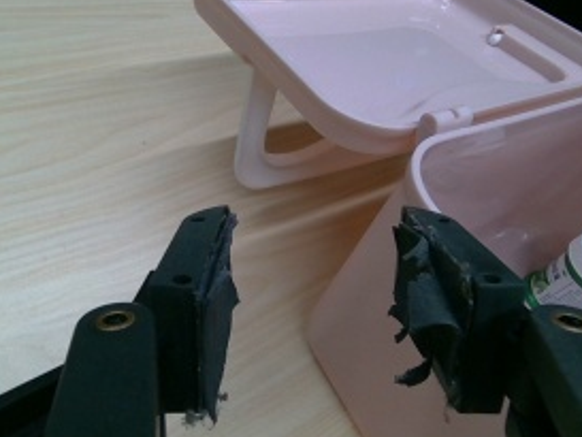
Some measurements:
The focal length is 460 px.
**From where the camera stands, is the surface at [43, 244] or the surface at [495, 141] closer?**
The surface at [495, 141]

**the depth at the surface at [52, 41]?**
322 mm

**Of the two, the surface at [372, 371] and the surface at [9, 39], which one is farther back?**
The surface at [9, 39]

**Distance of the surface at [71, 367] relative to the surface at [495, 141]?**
182 mm

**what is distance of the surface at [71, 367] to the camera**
59 mm

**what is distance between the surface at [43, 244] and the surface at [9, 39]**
172 mm

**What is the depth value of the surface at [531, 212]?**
320 mm

